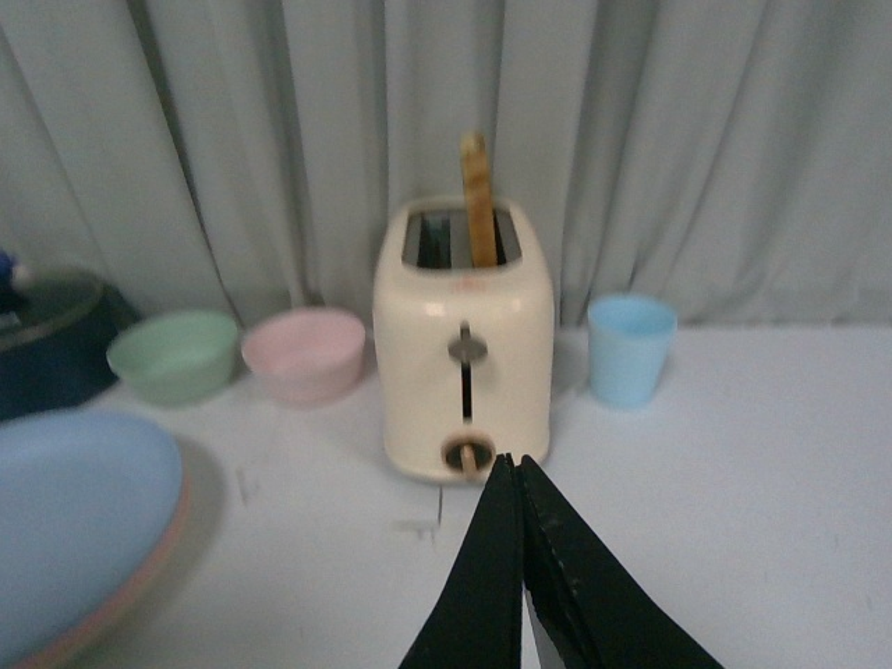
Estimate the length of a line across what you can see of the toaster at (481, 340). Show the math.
Actual span: about 12.3 cm
Opposite edges: (375, 340), (552, 340)
Span in the image = 552 - 375 = 177 px
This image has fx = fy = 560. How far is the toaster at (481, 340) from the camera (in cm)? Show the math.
Depth = focal length * actual span / span in the image = 560 * 12.3 / 177 = 38.9 cm
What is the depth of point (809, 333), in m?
0.607
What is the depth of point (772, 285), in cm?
58.7
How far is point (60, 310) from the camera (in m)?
0.510
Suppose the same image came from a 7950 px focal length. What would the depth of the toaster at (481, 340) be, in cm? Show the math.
Depth = focal length * actual span / span in the image = 7950 * 12.3 / 177 = 552.5 cm
